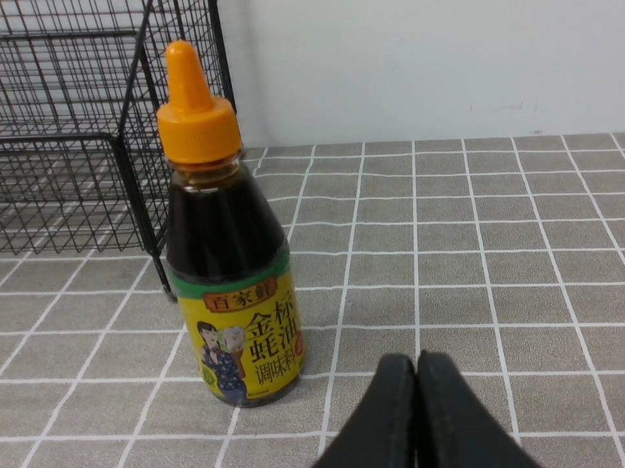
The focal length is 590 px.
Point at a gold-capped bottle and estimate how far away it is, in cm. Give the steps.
Location: (228, 255)
Edges: (167, 234), (271, 211)
Apparent span = sqrt((271 - 167)**2 + (234 - 211)**2) = 107 px
True span ~ 4.7 cm
Depth = focal length * true span / apparent span = 590 * 4.7 / 107 = 25.9 cm
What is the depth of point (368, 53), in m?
0.55
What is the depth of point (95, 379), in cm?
34.2
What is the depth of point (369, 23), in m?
0.53
